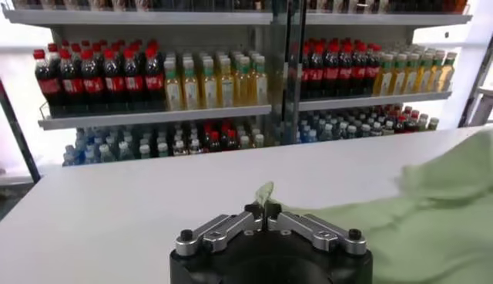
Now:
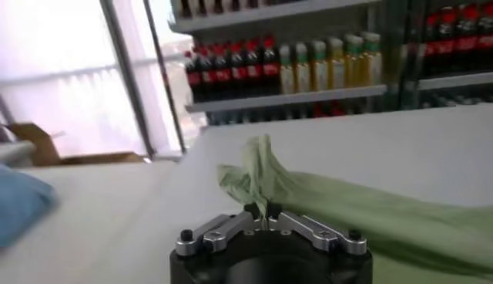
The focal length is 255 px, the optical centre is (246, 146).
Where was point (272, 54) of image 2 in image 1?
[155, 66]
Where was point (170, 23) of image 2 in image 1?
[6, 9]
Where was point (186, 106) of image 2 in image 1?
[41, 122]
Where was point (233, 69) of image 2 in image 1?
[107, 79]
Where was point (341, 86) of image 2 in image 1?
[230, 104]
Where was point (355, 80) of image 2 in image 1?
[243, 99]
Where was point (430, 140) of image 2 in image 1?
[307, 187]
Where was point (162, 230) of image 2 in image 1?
out of view
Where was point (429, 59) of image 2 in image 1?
[305, 84]
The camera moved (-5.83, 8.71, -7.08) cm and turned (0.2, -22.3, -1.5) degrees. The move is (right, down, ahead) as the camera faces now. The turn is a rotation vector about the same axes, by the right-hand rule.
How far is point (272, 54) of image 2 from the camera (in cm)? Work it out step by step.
In image 1: (155, 66)
Lens distortion: small
Without the rotation = (155, 66) rotated by (-0.2, 22.3, 1.5) degrees = (260, 70)
Parallax in y = 70 - 54 = 16 px
Pixels from centre = 70 - 146 = -76 px
Depth = (focal length * move down - pixels from centre * move ahead) / parallax = (255 * 8.71 - (-76) * (-7.08)) / 16 = (2221.05 - 538.08) / 16 = 1682.97 / 16 = 105.2 cm
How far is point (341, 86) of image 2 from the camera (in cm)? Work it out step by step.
In image 1: (230, 104)
Lens distortion: small
Without the rotation = (230, 104) rotated by (-0.2, 22.3, 1.5) degrees = (334, 104)
Parallax in y = 104 - 86 = 18 px
Pixels from centre = 104 - 146 = -42 px
Depth = (focal length * move down - pixels from centre * move ahead) / parallax = (255 * 8.71 - (-42) * (-7.08)) / 18 = (2221.05 - 297.36) / 18 = 1923.69 / 18 = 106.9 cm
